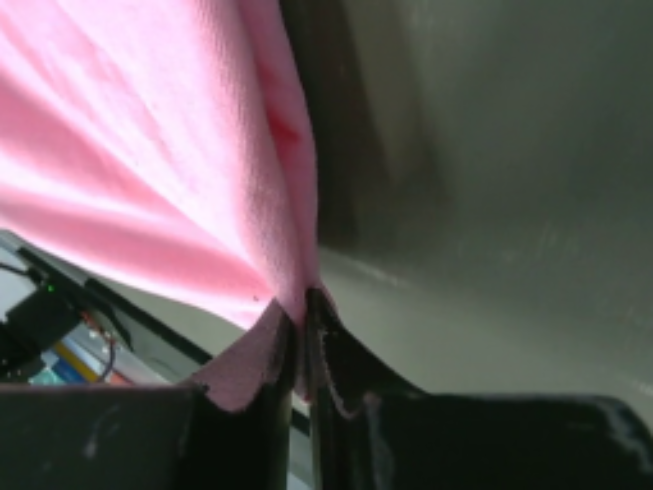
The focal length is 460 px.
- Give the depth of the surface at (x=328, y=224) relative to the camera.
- 15.5 cm
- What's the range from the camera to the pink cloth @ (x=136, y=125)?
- 14.1 cm
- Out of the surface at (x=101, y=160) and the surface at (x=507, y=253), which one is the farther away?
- the surface at (x=101, y=160)
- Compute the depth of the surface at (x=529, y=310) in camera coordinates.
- 12.7 cm
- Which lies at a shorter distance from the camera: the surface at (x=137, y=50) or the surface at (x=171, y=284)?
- the surface at (x=137, y=50)
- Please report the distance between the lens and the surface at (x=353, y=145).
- 12.5 cm
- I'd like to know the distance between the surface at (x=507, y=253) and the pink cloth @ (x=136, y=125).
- 11.5 cm
